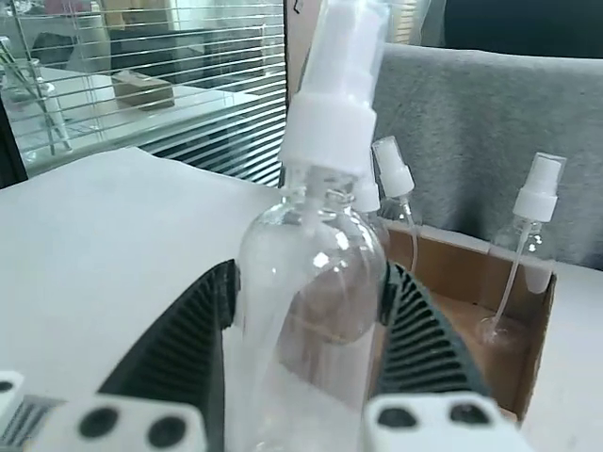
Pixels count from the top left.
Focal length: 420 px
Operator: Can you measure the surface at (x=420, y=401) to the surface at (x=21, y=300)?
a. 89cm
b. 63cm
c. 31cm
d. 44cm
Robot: d.
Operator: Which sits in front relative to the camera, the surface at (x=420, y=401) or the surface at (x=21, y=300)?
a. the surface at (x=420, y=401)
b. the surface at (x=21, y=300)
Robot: a.
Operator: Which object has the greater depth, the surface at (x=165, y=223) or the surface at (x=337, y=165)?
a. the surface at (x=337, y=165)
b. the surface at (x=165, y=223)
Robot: b.
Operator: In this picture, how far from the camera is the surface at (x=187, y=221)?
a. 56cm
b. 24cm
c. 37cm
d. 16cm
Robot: a.
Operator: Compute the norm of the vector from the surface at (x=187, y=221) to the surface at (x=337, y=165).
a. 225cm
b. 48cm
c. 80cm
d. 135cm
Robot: b.
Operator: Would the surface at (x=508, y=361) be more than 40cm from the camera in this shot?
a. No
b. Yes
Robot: a.
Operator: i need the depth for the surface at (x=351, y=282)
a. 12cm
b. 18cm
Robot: a.
